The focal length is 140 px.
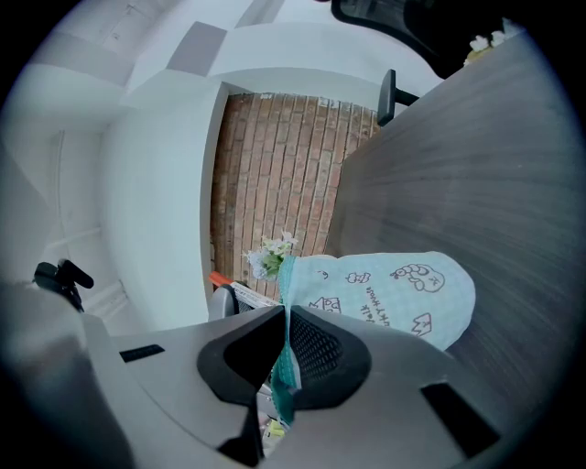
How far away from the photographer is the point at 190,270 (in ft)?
2.367

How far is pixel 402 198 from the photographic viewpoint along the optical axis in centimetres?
19.9

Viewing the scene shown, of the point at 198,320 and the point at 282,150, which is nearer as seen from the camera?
the point at 282,150

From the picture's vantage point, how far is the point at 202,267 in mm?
718

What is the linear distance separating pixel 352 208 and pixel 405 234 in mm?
279

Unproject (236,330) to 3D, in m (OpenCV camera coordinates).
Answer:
(-0.029, 0.051, 0.065)

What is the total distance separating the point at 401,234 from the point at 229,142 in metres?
0.854

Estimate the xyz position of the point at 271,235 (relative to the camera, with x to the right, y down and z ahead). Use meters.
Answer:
(-0.100, -0.007, 0.757)

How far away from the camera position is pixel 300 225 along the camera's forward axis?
0.722m

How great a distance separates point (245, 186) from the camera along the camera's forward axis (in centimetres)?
69.8

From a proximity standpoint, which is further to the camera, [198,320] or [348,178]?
[198,320]

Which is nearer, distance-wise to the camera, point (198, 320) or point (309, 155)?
point (309, 155)

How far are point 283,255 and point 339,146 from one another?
0.594 m

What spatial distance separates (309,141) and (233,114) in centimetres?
46.3

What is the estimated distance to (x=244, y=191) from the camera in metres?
0.707

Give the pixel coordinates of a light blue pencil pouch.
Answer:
(385, 292)

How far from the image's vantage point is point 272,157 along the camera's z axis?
2.111 ft

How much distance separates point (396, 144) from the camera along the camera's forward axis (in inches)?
8.37
